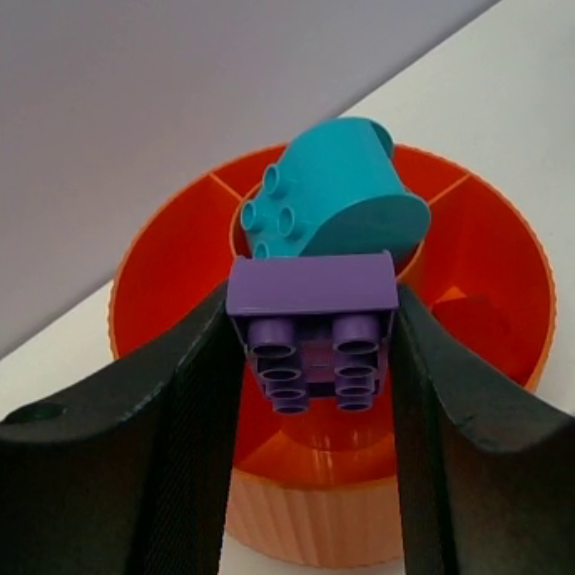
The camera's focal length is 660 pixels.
Between the purple lego located at (315, 316) and the orange tub located at (315, 492), the one closer to the gripper's fingertips is the purple lego.
Relative to the teal-blue lego located at (333, 196), the purple lego located at (315, 316) in camera depth is closer.
The vertical direction in the picture that takes the teal-blue lego located at (333, 196) to the orange tub located at (315, 492) is down.
